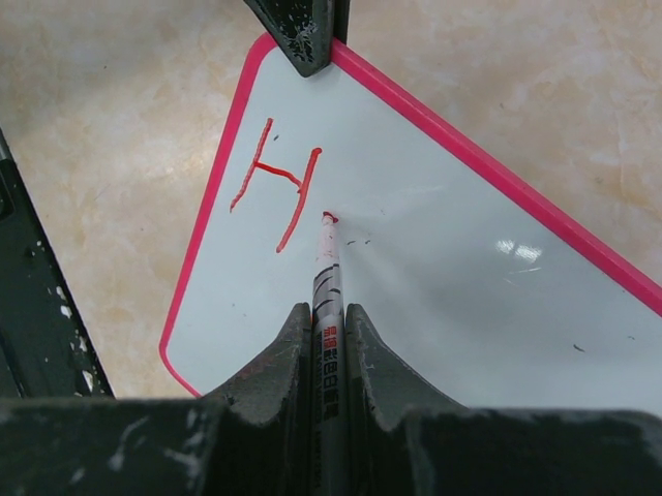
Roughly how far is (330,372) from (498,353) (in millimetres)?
104

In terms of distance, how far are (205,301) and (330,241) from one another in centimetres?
13.0

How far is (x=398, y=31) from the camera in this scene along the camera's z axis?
0.386 m

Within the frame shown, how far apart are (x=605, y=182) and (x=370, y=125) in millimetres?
294

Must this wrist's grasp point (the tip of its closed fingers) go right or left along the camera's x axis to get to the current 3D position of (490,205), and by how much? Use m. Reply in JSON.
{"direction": "right", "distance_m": 0.053}

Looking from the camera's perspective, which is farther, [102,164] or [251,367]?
[102,164]

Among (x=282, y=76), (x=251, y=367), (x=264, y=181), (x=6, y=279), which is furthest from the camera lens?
(x=6, y=279)

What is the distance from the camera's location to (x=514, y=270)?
0.158 m

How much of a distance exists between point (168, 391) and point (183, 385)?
38mm

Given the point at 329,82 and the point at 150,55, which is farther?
the point at 150,55

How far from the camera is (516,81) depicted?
1.228 ft

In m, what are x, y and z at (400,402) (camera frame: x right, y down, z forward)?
(0.011, 0.025, 0.072)

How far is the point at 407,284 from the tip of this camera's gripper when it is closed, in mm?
50

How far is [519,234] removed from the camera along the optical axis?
5.90 inches

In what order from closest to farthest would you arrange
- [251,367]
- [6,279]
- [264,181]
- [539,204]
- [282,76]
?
[251,367]
[539,204]
[282,76]
[264,181]
[6,279]

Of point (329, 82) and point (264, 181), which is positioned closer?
point (329, 82)

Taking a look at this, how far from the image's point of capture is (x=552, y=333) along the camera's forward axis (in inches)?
6.43

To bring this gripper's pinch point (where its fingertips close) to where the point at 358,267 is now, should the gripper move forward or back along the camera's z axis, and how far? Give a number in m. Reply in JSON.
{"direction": "forward", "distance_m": 0.048}

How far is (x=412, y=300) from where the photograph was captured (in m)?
0.190

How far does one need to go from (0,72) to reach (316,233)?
1.273 feet

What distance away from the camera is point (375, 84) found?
14.9 centimetres

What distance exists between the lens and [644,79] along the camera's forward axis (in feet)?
1.204

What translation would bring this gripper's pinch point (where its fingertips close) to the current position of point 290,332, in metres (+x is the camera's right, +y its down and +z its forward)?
(-0.011, -0.001, -0.038)

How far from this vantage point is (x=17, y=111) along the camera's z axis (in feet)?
1.324

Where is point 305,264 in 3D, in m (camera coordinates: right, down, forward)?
(-0.012, 0.008, 0.212)

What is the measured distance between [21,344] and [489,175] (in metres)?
0.402

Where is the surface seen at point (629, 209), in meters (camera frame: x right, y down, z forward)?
(0.246, -0.032, 0.357)
